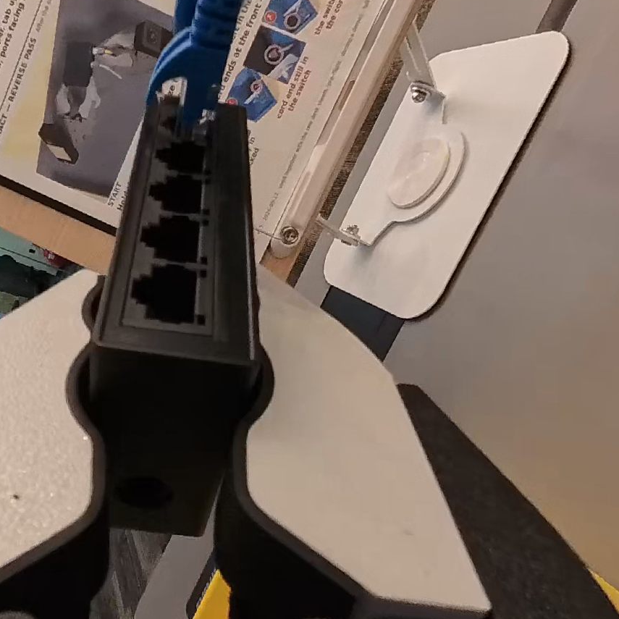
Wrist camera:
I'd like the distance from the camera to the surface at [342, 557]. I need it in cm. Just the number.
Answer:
6.9
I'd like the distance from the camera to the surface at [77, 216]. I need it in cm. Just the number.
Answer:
37.0
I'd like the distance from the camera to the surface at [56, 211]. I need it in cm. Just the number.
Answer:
36.9
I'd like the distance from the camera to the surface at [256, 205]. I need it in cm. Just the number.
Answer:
38.4
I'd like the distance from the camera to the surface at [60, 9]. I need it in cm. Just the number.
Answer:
35.2
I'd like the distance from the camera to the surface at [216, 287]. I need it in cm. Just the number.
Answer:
9.2
